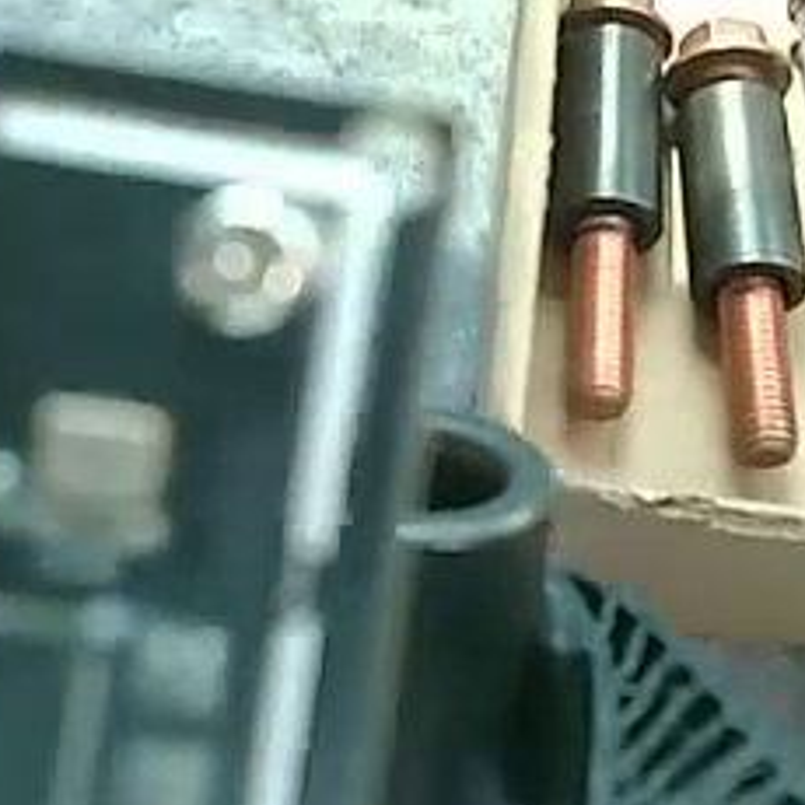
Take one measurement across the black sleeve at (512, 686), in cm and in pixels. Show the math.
Actual span ≈ 1.3 cm
Edge pixels: (403, 676), (578, 693)
Span in pixels = √((578 - 403)² + (693 - 676)²) = 176 px
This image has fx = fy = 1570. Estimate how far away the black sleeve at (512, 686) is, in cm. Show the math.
Distance from the camera = focal length × actual span / span in pixels = 1570 × 1.3 / 176 = 11.6 cm
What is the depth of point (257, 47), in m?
0.27
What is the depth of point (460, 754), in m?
0.11
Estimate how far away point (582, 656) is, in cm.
11.1
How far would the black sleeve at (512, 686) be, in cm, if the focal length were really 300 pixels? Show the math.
Distance from the camera = focal length × actual span / span in pixels = 300 × 1.3 / 176 = 2.2 cm
